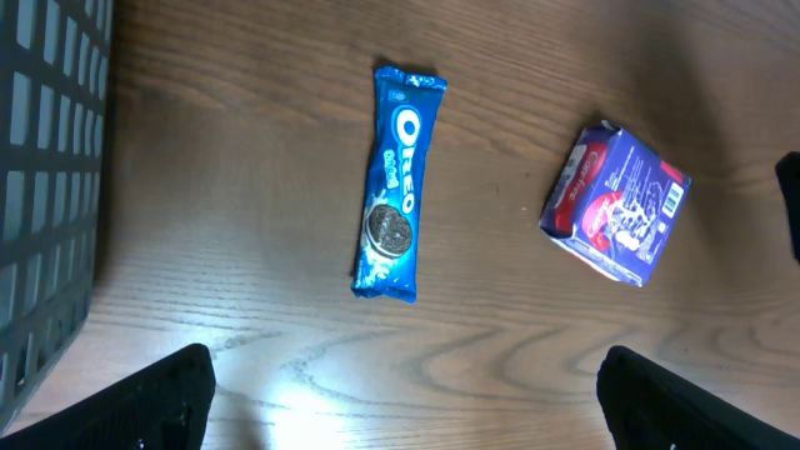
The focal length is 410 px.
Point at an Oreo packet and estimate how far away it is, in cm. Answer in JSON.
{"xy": [409, 93], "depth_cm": 34.2}
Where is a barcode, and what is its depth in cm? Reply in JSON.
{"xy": [676, 191], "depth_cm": 41.1}
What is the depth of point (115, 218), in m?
0.303
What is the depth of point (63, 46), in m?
0.185
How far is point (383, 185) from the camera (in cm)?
34.1
